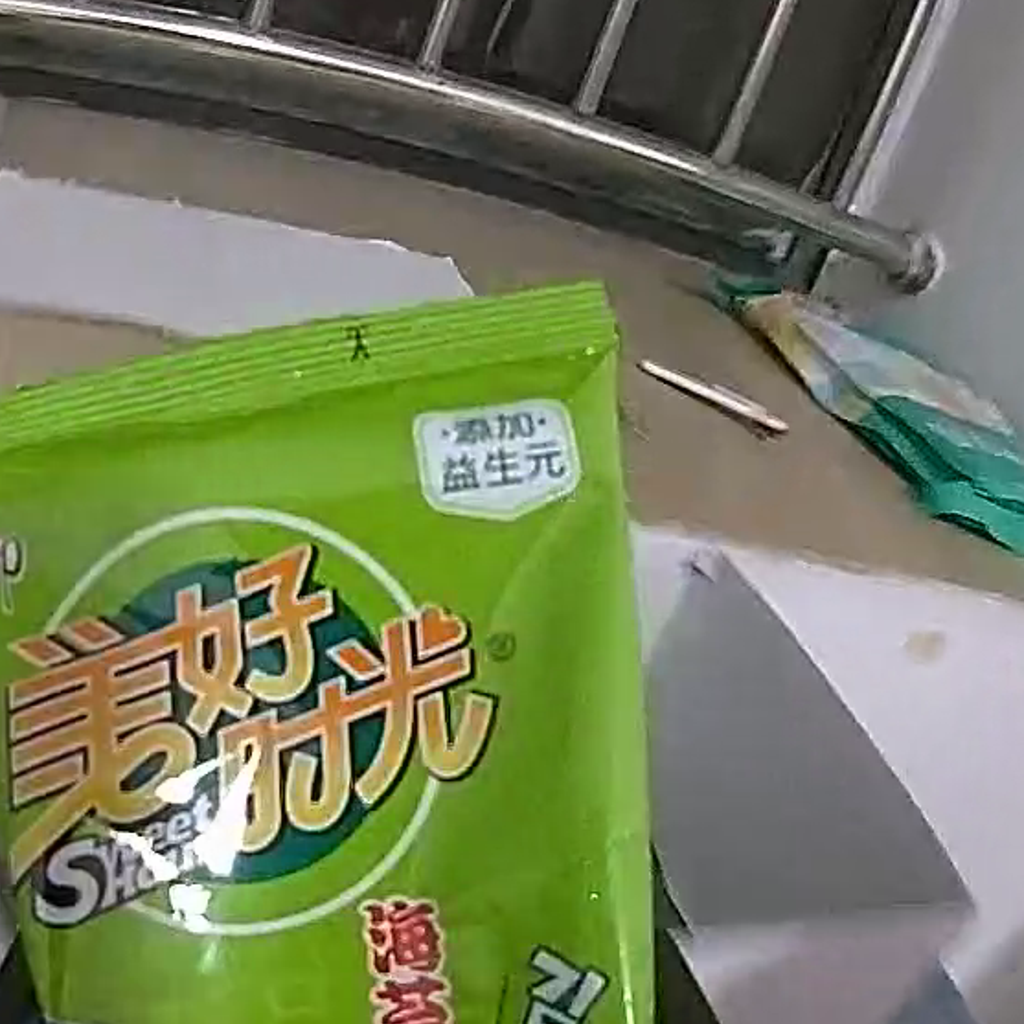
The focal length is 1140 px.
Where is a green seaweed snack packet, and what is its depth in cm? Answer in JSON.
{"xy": [293, 607], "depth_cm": 10.5}
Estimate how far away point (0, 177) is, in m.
0.57
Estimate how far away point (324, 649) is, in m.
0.10
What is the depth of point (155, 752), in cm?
10.5
